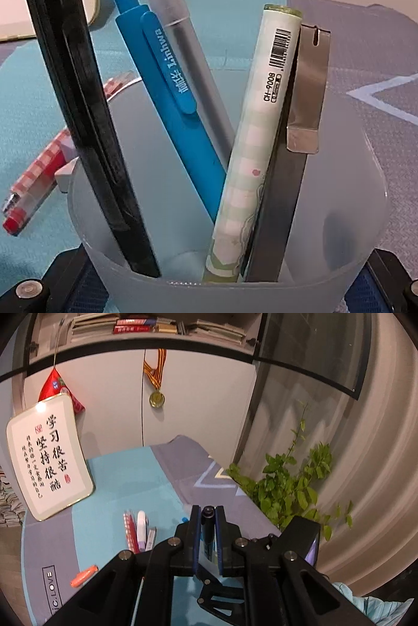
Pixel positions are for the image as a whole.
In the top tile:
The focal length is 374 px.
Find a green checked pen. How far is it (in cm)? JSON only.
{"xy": [255, 147], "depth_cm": 9.1}
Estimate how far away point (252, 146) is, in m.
0.091
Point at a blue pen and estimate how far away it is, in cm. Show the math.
Location: (169, 92)
Opposite edges: (154, 104), (189, 88)
Span in pixels = sqrt((189 - 154)^2 + (104 - 88)^2) = 38 px
True span: about 1.0 cm
Distance = focal length * true span / span in pixels = 374 * 1.0 / 38 = 9.8 cm
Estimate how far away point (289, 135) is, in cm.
9.1
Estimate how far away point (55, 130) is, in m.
0.232
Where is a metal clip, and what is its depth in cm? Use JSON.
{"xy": [291, 189], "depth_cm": 9.5}
